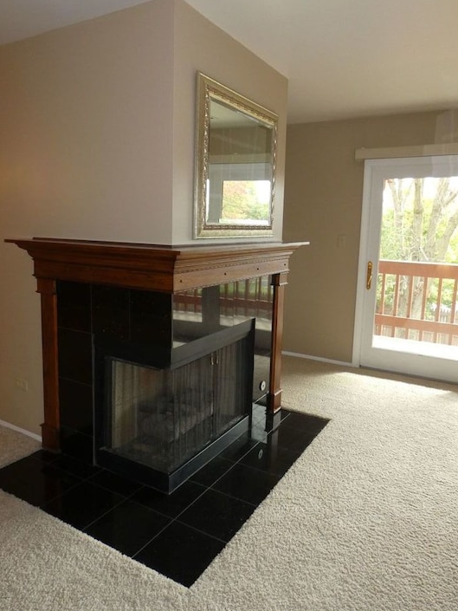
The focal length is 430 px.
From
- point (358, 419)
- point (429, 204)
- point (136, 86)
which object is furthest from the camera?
point (429, 204)

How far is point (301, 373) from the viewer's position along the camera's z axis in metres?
4.02

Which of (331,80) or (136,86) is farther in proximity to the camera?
(331,80)

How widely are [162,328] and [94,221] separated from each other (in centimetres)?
69

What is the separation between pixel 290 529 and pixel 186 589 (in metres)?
0.54

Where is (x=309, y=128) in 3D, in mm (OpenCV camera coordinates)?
(787, -1728, 4121)

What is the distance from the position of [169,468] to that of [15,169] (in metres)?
1.90

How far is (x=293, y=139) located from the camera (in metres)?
4.23

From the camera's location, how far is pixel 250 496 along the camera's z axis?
2206 millimetres

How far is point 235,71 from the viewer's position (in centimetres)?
230

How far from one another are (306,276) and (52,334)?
8.78 feet

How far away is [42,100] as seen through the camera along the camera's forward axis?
2300mm

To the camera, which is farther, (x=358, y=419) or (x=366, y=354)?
(x=366, y=354)

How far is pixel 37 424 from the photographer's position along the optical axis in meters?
2.68

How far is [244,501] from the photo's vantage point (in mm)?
2163

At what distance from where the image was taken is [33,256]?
2.34 metres

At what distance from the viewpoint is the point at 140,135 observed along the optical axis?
6.47 feet

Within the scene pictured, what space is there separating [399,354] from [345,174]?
5.80ft

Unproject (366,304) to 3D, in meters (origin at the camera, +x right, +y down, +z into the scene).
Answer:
(1.32, -0.01, 4.13)

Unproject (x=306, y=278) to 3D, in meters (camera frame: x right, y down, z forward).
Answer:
(0.79, -0.28, 4.37)

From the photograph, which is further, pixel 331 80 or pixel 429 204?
pixel 429 204

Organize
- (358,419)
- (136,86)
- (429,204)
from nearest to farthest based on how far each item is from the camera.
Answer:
1. (136,86)
2. (358,419)
3. (429,204)

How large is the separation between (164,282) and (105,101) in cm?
96
